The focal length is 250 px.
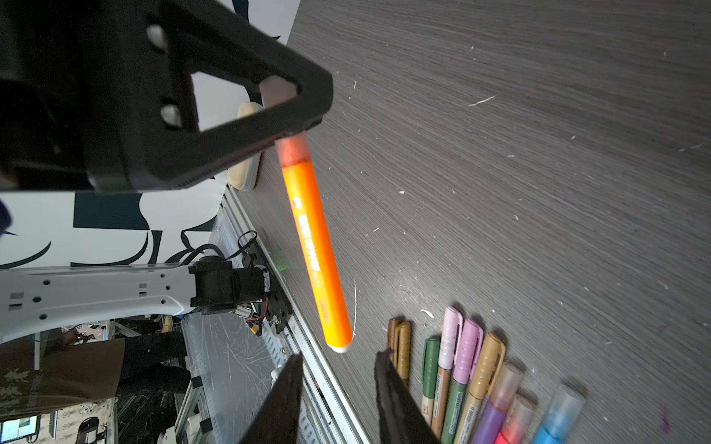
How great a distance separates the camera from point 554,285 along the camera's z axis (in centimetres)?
20.4

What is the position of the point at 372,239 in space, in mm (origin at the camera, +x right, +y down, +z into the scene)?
(41, 19, 336)

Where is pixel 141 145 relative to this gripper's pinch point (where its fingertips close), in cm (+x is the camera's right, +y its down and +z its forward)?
(-6.0, -7.3, -1.8)

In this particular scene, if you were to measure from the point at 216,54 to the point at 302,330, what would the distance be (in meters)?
0.41

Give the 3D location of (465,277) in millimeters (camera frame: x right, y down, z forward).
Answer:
(125, 51, 252)

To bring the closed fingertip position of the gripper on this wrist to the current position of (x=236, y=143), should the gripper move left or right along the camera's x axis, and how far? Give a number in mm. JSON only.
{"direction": "left", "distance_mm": 38}

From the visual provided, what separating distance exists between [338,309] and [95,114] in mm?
115

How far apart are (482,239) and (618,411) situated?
14.2cm

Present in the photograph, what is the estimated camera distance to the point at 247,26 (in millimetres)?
93

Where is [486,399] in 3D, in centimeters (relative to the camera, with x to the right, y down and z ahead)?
(13.3, 15.1, 22.8)

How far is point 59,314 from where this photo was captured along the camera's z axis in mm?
278

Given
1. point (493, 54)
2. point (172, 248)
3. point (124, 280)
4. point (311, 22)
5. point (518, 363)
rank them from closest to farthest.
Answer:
point (518, 363) < point (493, 54) < point (124, 280) < point (311, 22) < point (172, 248)

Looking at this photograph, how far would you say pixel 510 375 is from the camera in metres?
0.21

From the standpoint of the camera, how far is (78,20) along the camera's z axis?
0.07 metres

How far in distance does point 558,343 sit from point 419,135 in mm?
226

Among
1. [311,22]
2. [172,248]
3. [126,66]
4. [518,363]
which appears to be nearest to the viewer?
[126,66]

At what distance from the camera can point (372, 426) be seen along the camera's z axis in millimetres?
320

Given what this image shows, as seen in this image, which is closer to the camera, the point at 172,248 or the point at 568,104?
the point at 568,104

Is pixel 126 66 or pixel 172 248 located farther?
pixel 172 248

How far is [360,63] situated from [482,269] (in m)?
0.31

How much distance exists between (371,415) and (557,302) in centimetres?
25.0

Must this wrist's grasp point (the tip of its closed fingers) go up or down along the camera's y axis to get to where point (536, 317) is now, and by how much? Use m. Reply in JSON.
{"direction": "down", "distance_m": 0.024}

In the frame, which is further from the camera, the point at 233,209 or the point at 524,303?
the point at 233,209

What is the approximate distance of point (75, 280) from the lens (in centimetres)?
29.0

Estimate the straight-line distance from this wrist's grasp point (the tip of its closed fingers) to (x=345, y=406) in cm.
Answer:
32.1

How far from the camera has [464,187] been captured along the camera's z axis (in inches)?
10.11

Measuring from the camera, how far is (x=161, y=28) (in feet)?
0.27
